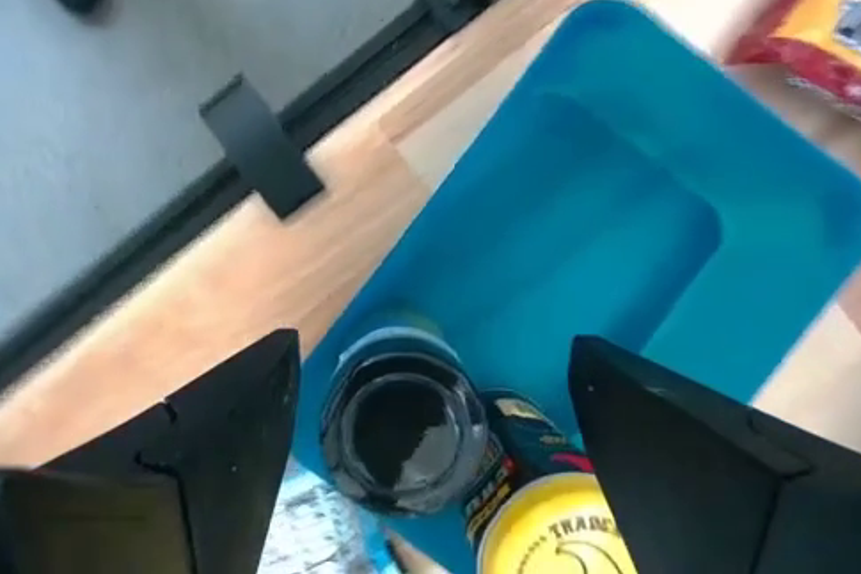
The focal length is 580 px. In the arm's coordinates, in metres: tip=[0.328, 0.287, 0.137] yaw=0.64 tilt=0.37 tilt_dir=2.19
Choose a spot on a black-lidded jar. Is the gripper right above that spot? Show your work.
Black-lidded jar: at (405, 432)
Spot straight below the gripper: (418, 323)
Error right in the image ≈ -0.006 m
Error up in the image ≈ -0.026 m
Image right, in the arm's axes = (cos(yaw), sin(yaw)) = (cos(0.64), sin(0.64)) = (0.802, 0.597)
Image up, in the arm's axes = (-sin(yaw), cos(yaw)) = (-0.597, 0.802)
Move = error right × image right + error up × image up = -0.006 × (0.802, 0.597) + (-0.026) × (-0.597, 0.802) = (0.011, -0.024) m
Goal = tip + move = (0.328, 0.287) + (0.011, -0.024) = (0.339, 0.263) m
Distance to move = √(0.011² + (-0.024)²) = 0.026 m
Lined up (within 0.02 m)? 0.026 ≥ 0.02, so no
